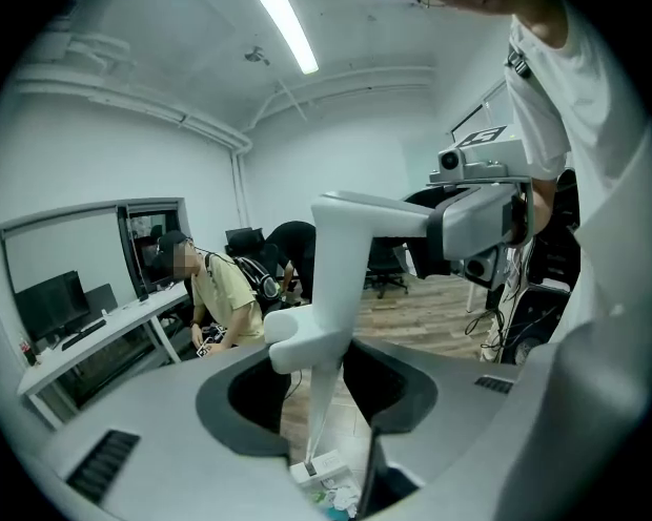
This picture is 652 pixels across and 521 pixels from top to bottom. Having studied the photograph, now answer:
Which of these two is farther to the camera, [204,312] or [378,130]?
[378,130]

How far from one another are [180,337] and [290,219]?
2.478m

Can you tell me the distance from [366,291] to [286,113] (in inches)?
134.60

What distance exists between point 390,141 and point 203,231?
3165mm

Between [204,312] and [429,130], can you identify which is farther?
[429,130]

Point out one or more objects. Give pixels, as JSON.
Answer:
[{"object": "littered pan", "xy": [326, 482]}]

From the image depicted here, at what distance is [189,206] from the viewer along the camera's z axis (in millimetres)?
1647

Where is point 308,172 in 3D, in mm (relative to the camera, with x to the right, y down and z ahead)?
(-291, -1511, 2510)

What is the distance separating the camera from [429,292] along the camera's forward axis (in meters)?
1.937

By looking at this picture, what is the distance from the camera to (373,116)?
2.038 meters

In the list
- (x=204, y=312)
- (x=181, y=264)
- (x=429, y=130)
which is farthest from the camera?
(x=429, y=130)

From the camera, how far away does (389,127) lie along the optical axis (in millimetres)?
2047

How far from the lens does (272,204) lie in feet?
9.110

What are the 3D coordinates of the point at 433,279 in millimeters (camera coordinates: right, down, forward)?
(1694, 307, 2229)

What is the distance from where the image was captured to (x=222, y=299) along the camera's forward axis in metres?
0.737

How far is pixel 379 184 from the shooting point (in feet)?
7.717

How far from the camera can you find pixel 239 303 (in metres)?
0.719

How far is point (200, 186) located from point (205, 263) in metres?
1.905
